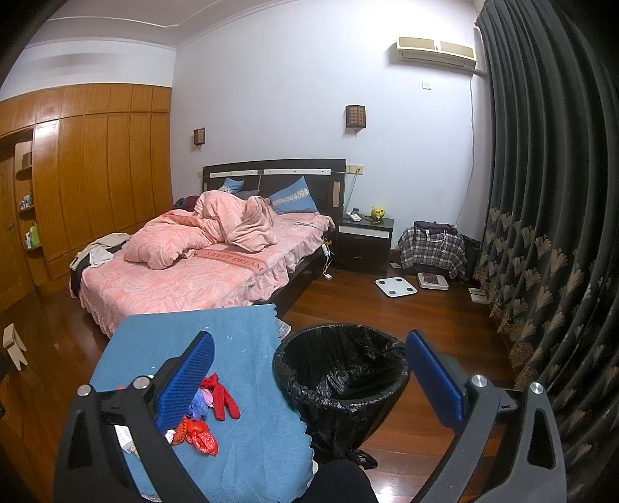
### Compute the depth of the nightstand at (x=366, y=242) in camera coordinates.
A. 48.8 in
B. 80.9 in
B

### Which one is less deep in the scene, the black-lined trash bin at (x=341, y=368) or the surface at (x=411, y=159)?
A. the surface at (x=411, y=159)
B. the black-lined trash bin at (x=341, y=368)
B

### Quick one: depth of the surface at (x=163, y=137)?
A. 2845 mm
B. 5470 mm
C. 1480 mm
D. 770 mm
A

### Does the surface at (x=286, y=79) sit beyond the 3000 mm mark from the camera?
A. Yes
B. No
B

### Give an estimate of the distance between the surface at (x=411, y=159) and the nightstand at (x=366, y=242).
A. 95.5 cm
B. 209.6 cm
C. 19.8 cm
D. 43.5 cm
A

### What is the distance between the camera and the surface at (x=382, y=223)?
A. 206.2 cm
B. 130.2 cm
A

